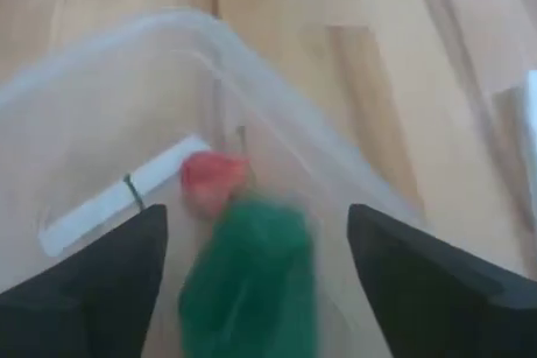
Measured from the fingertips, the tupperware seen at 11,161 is 124 millimeters away.
